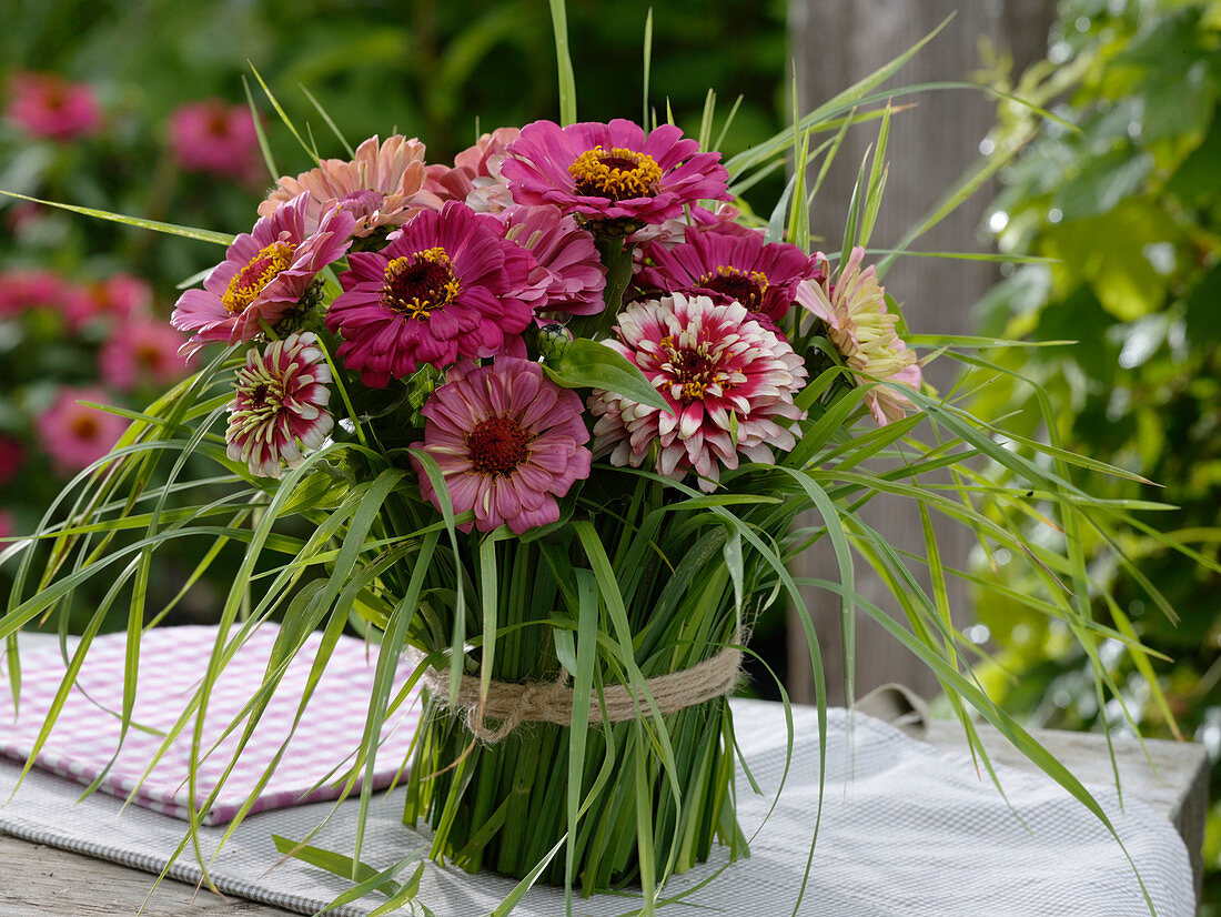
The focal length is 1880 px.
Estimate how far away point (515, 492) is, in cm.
64.8
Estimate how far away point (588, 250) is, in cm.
67.1
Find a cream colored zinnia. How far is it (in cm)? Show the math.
Location: (363, 185)
Endpoints: (259, 205), (424, 175)
Size in the image = √((424 - 259)² + (205 - 175)²) = 168 px
Real size ≈ 6.3 cm
Depth = focal length × real size / size in the image = 1880 × 6.3 / 168 = 70.5 cm
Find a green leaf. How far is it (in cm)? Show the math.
Location: (603, 373)
Endpoints: (559, 356), (672, 411)
Size in the image = √((672 - 559)² + (411 - 356)²) = 126 px
Real size ≈ 4.2 cm
Depth = focal length × real size / size in the image = 1880 × 4.2 / 126 = 62.7 cm
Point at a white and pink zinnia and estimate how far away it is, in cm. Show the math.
Location: (699, 389)
Endpoints: (593, 411), (805, 369)
Size in the image = √((805 - 593)² + (411 - 369)²) = 216 px
Real size ≈ 7.6 cm
Depth = focal length × real size / size in the image = 1880 × 7.6 / 216 = 66.1 cm
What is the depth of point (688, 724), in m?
0.732
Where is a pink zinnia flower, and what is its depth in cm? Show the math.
Location: (613, 170)
Endpoints: (503, 162), (728, 178)
Size in the image = √((728 - 503)² + (178 - 162)²) = 226 px
Real size ≈ 8.1 cm
Depth = focal length × real size / size in the image = 1880 × 8.1 / 226 = 67.4 cm
